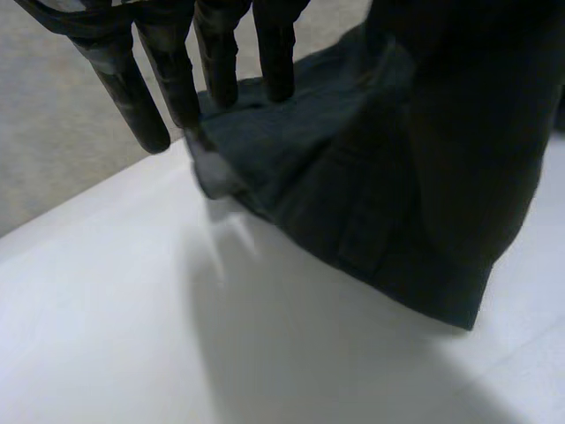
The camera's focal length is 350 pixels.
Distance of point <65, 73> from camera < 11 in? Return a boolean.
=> False
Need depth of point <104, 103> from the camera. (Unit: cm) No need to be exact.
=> 51 cm.
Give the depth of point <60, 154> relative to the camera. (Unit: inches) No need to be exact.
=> 20 in.
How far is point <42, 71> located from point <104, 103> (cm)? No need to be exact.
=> 8 cm.
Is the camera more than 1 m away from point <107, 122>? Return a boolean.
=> False
